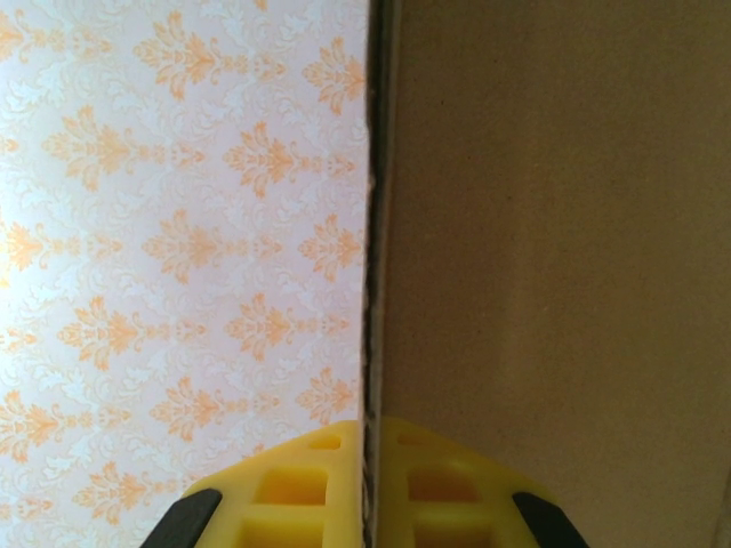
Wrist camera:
The range from the camera to the surface at 273,377 is 40.6 centimetres.
The extra depth of the surface at 330,356 over the surface at 40,171 is 9.8 centimetres.
The range from the camera to the surface at 202,56 is 33.8 centimetres.
